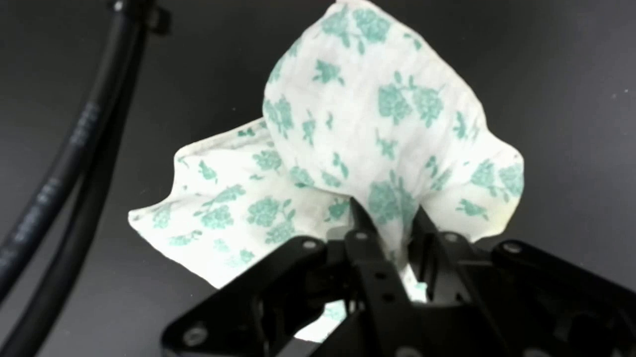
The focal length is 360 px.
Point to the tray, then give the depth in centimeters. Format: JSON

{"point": null, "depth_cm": null}

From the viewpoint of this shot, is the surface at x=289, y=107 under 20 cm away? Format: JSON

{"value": true}

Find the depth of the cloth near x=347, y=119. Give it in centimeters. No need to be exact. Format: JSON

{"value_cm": 15}

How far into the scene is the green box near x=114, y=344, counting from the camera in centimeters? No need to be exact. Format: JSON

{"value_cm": null}

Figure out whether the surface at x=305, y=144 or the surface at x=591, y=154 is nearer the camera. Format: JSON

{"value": "surface at x=305, y=144"}

